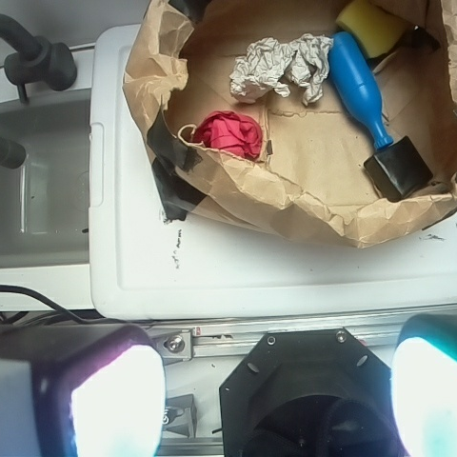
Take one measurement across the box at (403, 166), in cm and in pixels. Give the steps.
Real span ~ 4.7 cm
Endpoints: (375, 185), (420, 156)
Span in the image = sqrt((420 - 375)**2 + (185 - 156)**2) = 54 px
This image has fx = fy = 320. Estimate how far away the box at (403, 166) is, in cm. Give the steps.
Distance = focal length * real span / span in the image = 320 * 4.7 / 54 = 27.9 cm
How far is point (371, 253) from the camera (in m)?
0.287
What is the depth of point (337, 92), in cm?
30.4
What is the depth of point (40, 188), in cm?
30.2
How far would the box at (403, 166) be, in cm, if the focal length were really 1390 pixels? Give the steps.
Distance = focal length * real span / span in the image = 1390 * 4.7 / 54 = 121.0 cm
